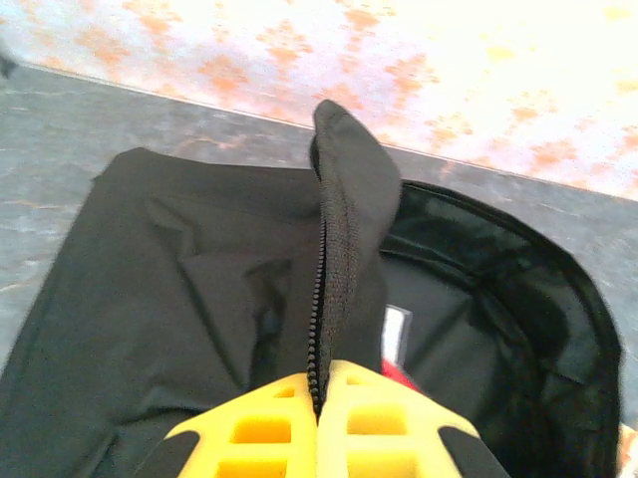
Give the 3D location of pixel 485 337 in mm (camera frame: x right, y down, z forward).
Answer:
(170, 96, 386)

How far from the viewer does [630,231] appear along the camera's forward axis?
1.689 ft

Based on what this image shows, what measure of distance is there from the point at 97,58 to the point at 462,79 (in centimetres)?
43.2

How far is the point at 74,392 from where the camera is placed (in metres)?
0.309

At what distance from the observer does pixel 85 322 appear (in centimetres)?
34.0

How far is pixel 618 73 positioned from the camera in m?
0.392

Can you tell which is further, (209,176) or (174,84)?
(174,84)

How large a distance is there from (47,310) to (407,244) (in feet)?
1.099

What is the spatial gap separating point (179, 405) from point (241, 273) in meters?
0.122

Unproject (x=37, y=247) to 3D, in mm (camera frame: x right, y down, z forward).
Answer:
(-277, 8, 389)

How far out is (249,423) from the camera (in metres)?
0.071

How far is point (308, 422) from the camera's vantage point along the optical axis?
2.68 inches

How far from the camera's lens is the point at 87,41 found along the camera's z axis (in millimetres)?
453

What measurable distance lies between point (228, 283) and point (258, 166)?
148 millimetres

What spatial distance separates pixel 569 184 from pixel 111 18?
1.988 ft

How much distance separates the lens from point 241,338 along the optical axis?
1.117 ft

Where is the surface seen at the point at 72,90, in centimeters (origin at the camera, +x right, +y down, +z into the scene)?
(-29.5, -18.3, 47.4)

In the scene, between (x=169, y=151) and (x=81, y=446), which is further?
(x=169, y=151)

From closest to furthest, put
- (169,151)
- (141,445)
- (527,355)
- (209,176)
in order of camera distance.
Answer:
(141,445)
(527,355)
(209,176)
(169,151)

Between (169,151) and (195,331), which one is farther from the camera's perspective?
(169,151)

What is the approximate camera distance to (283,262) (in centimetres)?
37.2

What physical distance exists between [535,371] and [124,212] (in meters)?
0.421

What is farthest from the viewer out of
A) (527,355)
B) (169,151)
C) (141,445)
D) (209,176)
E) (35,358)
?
(169,151)
